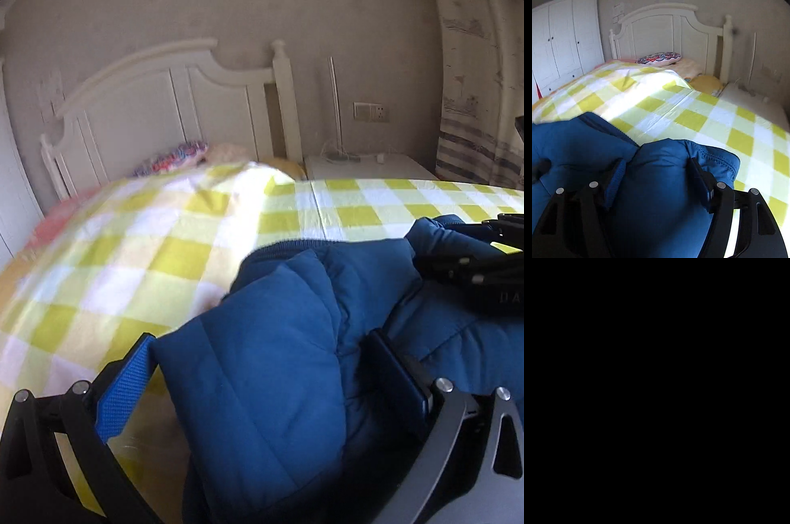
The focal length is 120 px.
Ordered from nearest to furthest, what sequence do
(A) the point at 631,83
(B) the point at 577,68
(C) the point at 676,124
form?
(C) the point at 676,124 → (A) the point at 631,83 → (B) the point at 577,68

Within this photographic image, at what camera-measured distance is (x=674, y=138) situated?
0.760ft

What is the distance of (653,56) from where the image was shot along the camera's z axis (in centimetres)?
87.1

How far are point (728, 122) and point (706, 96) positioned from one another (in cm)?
12.3

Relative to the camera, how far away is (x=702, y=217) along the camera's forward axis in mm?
72

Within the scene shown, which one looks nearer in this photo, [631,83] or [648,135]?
[648,135]

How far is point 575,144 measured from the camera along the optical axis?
11.5 cm

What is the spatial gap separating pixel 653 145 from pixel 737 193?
0.298 feet

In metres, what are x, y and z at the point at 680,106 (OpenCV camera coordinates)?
(0.050, -0.056, 0.306)

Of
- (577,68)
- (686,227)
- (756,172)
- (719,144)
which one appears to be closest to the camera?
(686,227)

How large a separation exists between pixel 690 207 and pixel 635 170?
0.190 ft

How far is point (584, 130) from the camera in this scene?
0.434 feet

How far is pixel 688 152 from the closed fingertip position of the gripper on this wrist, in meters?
0.04

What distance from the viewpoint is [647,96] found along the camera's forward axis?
0.35 metres

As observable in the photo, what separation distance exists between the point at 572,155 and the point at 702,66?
1.09 meters

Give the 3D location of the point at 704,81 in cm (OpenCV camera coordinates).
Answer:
(31.4, -34.1, 80.9)

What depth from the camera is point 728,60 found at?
2.434 feet

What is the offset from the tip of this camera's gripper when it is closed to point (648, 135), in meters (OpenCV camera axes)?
(-0.021, -0.026, 0.109)

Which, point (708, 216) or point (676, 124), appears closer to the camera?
point (708, 216)

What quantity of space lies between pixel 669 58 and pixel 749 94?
2.098 ft

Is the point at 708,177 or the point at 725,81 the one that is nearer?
the point at 708,177

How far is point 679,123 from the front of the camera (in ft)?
0.86

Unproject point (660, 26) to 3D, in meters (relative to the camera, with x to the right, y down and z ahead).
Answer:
(0.007, -1.001, 0.894)

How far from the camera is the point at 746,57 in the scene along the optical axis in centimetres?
64.9

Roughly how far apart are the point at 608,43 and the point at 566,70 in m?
0.83

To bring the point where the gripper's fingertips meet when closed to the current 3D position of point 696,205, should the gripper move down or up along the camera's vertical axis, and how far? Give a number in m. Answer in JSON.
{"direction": "down", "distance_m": 0.020}

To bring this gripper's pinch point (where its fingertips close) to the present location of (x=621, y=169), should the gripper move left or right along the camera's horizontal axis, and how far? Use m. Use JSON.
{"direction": "left", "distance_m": 0.030}
